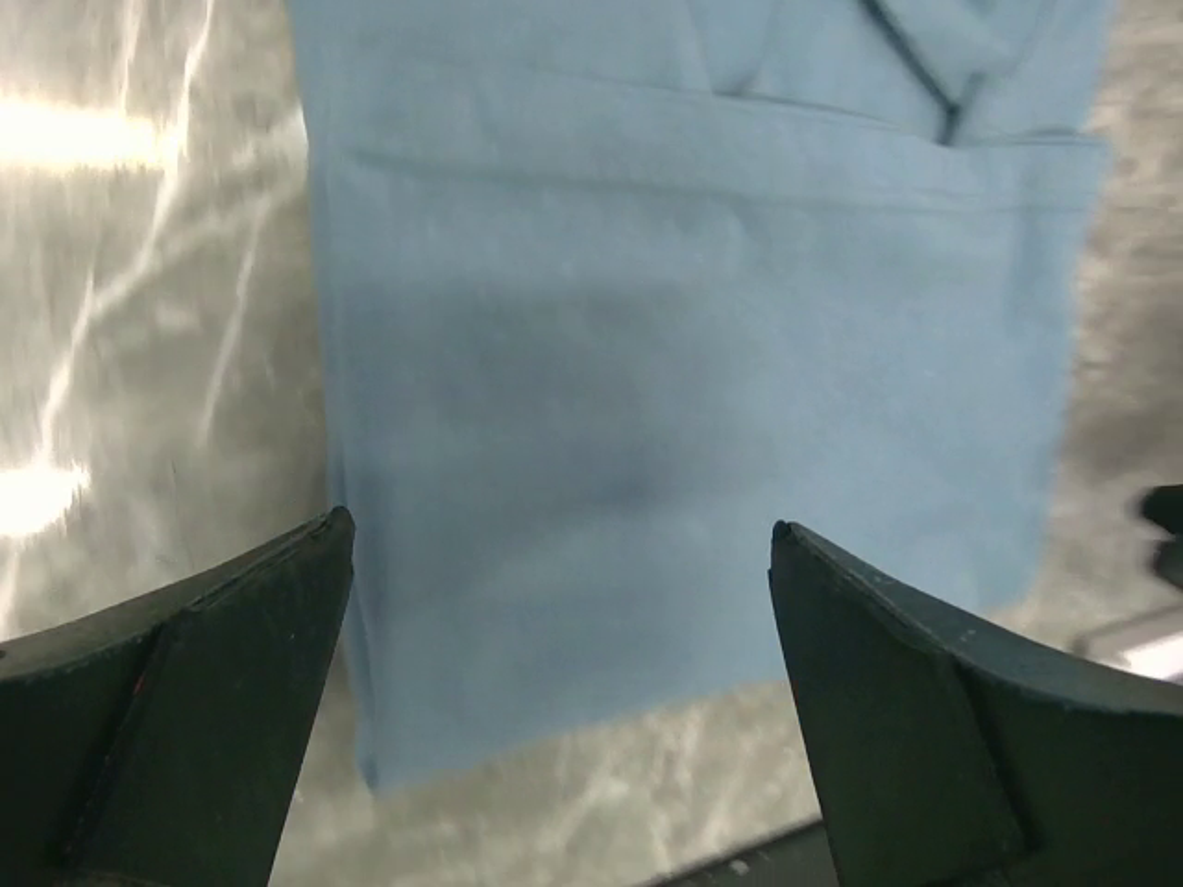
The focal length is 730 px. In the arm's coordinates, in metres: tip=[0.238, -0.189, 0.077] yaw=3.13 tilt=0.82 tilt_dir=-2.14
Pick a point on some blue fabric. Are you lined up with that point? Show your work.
Blue fabric: at (684, 272)
Spot straight below the gripper: (454, 466)
Offset right in the picture ≈ 0.076 m
Offset up in the picture ≈ 0.056 m
Picture right, in the arm's axes = (cos(yaw), sin(yaw)) = (cos(3.13), sin(3.13)) = (-1.000, 0.012)
Picture up, in the arm's axes = (-sin(yaw), cos(yaw)) = (-0.012, -1.000)
Move = offset right × picture right + offset up × picture up = 0.076 × (-1.000, 0.012) + 0.056 × (-0.012, -1.000) = (-0.077, -0.055) m
Goal = tip + move = (0.238, -0.189) + (-0.077, -0.055) = (0.161, -0.244) m
Distance to move = √((-0.077)² + (-0.055)²) = 0.095 m
Lined up (within 0.02 m)? 0.095 ≥ 0.02, so no
